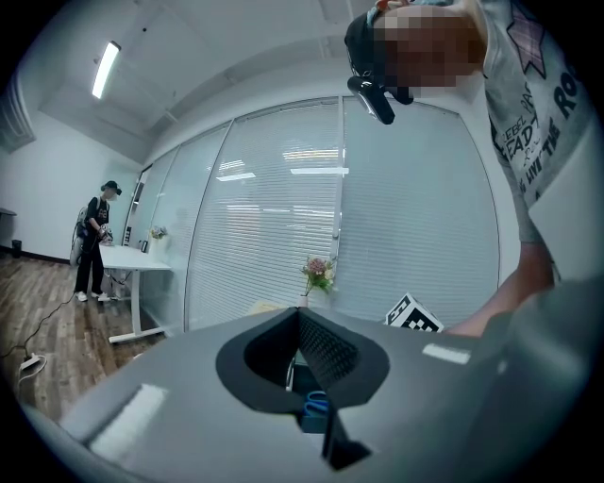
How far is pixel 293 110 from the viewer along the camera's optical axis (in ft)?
3.290

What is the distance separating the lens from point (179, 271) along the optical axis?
40.47 inches

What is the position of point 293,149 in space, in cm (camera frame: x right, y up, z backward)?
(-4.5, 63.4, -90.2)

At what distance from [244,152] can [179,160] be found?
124.9 centimetres

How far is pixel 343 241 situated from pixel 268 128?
1124 millimetres

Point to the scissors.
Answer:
[316,408]

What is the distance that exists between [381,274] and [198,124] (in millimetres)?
2728

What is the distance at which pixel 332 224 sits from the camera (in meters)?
0.739

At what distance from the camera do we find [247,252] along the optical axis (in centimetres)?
85.5

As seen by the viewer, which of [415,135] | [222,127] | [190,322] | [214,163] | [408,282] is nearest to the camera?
[408,282]

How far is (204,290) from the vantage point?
0.917 m

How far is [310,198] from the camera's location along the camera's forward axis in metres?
0.801

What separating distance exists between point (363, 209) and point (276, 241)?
1.693 feet

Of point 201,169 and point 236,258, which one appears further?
point 201,169

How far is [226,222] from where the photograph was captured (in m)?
0.948

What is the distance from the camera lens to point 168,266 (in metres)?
1.078

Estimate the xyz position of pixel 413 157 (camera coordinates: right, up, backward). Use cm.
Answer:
(70.9, 51.8, -67.8)

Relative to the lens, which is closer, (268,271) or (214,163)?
(268,271)
